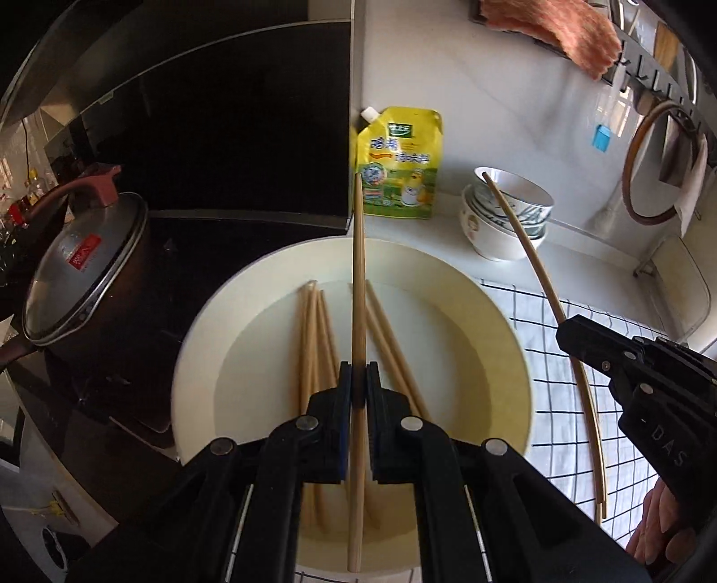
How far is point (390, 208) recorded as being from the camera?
1.360 feet

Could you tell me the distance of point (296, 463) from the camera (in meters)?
0.062

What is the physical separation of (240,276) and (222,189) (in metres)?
0.248

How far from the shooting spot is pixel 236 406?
220mm

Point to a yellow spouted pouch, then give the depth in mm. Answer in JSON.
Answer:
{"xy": [398, 165], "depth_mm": 375}

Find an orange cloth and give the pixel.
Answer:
[559,27]

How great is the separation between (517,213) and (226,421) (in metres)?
0.382

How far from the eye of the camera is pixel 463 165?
1.215 feet

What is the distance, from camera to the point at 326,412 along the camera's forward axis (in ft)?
0.289

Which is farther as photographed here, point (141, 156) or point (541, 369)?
point (141, 156)

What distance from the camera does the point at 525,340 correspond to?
0.294 metres

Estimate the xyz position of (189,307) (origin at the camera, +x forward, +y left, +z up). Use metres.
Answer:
(0.261, 0.184, -0.008)

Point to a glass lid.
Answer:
(85, 268)

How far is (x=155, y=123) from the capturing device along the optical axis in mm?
283

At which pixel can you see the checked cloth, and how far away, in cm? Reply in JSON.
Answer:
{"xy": [551, 403], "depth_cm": 24.5}

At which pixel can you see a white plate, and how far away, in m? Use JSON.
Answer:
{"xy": [196, 358], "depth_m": 0.203}

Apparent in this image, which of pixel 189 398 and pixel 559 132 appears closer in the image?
pixel 189 398

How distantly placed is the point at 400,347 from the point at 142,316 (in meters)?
0.250

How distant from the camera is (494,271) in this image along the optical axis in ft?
1.213

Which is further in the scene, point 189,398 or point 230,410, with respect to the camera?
point 230,410

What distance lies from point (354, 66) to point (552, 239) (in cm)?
44.8

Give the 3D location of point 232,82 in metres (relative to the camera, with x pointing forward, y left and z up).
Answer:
(0.240, 0.159, 0.277)
